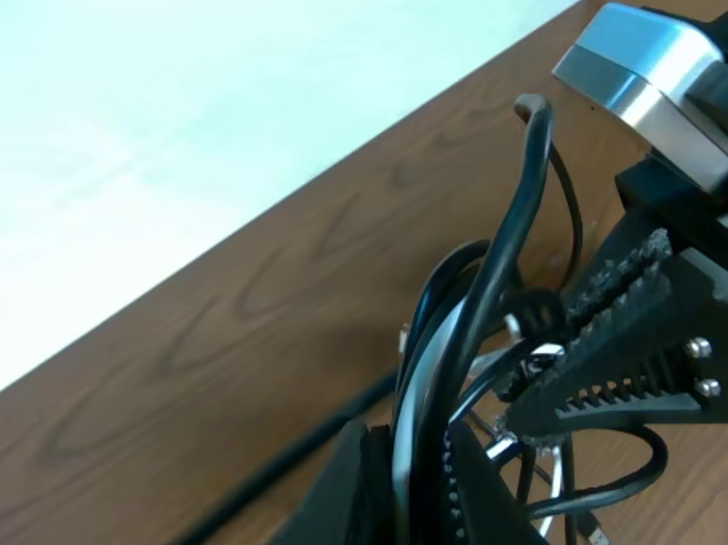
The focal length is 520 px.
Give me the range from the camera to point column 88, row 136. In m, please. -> Maybe 0.468 m.
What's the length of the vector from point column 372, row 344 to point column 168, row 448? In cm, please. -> Roughly 19.7 cm in a straight line.
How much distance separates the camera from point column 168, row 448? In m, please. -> 0.465 m, roughly.
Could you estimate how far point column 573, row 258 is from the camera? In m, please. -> About 0.514 m.
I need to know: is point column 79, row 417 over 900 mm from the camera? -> No.
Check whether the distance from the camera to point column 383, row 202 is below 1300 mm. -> Yes.
